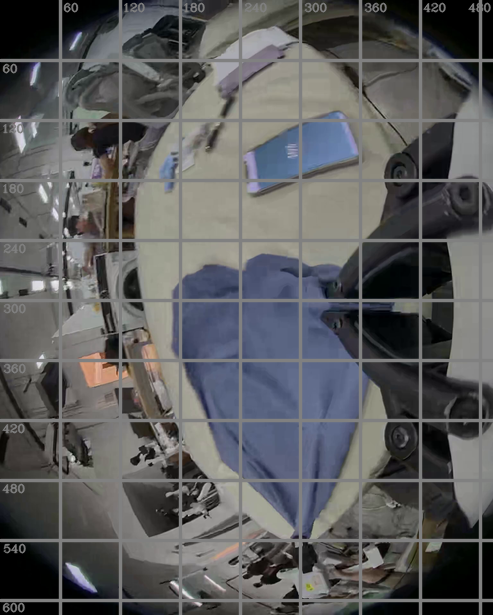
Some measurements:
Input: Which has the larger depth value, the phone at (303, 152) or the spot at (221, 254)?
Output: I think the spot at (221, 254).
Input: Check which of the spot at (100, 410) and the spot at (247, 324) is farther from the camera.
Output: It would be the spot at (100, 410).
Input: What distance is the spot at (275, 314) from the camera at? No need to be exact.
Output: It's about 9 in away.
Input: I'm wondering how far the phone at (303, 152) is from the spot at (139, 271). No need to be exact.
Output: They're about 40 in apart.
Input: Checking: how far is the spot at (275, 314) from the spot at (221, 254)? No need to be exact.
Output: I'd say 6 in.
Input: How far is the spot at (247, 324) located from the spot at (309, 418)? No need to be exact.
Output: They're about 6 in apart.
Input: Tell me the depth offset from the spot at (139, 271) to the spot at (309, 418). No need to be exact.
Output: Looks like -28 in.
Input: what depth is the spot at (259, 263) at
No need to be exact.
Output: Approximately 9 in.
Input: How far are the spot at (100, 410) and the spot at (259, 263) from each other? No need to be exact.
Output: The distance is about 265 in.
